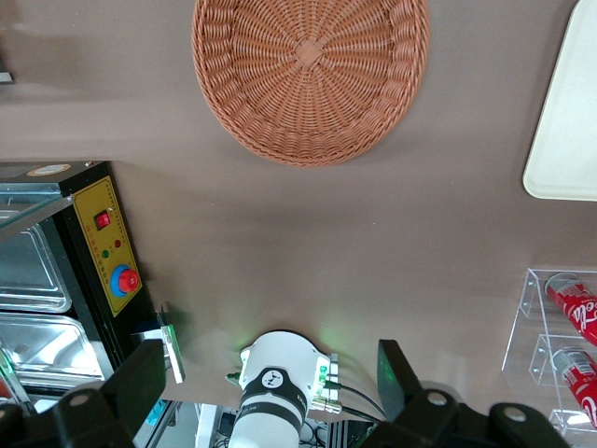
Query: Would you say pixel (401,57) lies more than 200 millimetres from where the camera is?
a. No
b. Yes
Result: b. Yes
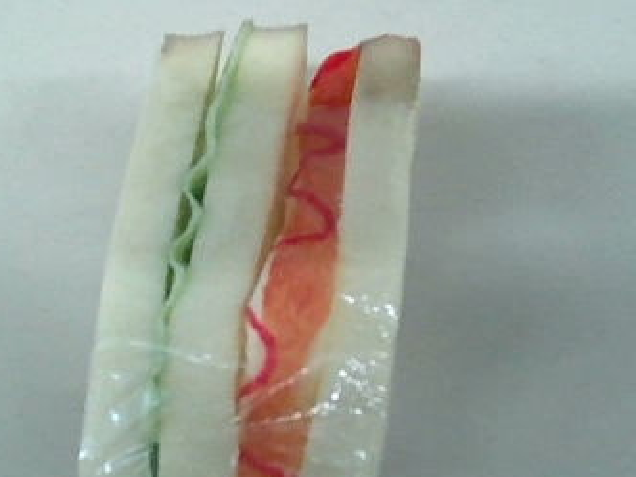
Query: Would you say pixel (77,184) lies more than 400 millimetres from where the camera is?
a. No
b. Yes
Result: a. No
